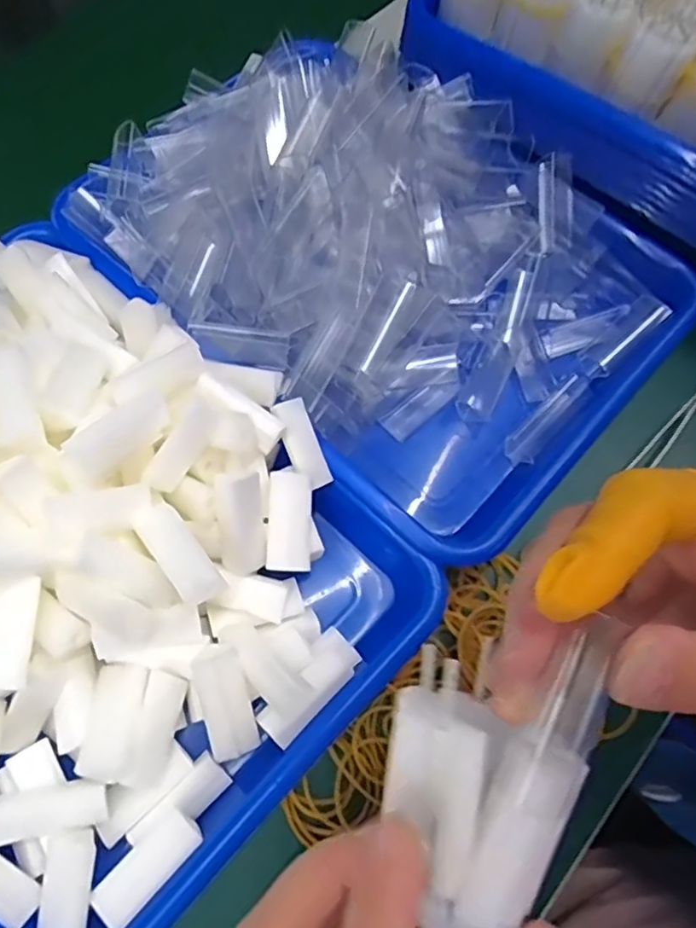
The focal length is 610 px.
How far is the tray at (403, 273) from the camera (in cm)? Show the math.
Opposite edges: (191, 77), (596, 439)
Real span ~ 31.6 cm
Span in the image = sqrt((596 - 191)**2 + (439 - 77)**2) = 543 px
Depth = focal length * real span / span in the image = 610 * 31.6 / 543 = 35.5 cm
